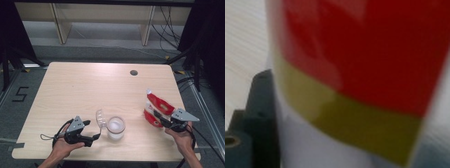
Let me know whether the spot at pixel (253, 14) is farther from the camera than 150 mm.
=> Yes
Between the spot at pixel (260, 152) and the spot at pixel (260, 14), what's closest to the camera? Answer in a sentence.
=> That would be the spot at pixel (260, 152).
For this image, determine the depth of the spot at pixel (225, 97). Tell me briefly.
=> Somewhere near 229 mm.
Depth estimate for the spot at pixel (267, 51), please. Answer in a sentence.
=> The depth is 292 mm.
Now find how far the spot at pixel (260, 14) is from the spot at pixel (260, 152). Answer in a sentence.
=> It's about 308 mm.
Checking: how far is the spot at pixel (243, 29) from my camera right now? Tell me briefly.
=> 320 mm.
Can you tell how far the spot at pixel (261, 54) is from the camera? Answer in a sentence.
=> It's about 286 mm away.
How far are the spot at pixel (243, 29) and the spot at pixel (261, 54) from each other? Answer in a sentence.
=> They're about 55 mm apart.
